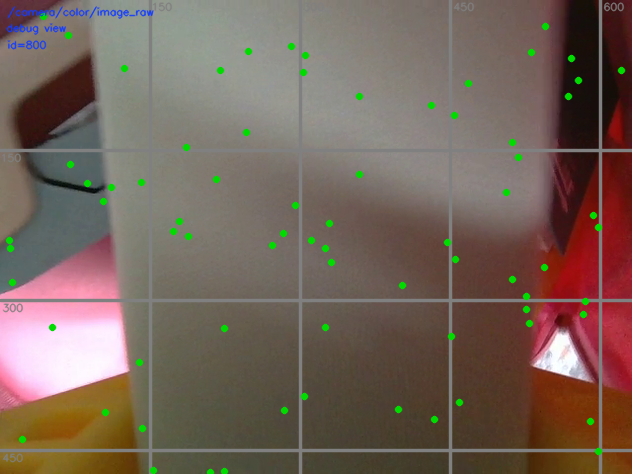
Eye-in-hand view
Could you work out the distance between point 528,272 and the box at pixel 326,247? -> 3.0 cm
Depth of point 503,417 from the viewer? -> 6.0 cm
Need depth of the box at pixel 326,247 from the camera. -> 5.6 cm
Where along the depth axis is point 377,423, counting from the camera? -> 6.0 cm
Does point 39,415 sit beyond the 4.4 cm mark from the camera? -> yes
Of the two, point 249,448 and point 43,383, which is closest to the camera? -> point 249,448
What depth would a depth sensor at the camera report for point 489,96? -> 5.2 cm
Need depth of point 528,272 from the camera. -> 5.7 cm
